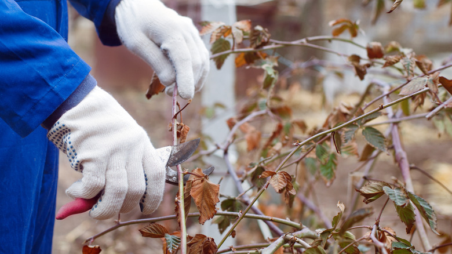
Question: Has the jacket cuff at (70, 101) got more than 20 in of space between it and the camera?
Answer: yes

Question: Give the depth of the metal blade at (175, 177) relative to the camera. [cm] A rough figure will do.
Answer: roughly 64 cm

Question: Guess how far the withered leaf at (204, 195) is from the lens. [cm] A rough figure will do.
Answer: roughly 59 cm

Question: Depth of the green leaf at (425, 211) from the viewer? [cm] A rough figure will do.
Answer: roughly 60 cm

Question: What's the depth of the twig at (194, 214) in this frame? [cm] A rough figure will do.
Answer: roughly 65 cm

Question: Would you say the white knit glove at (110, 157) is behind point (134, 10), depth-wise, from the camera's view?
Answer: no

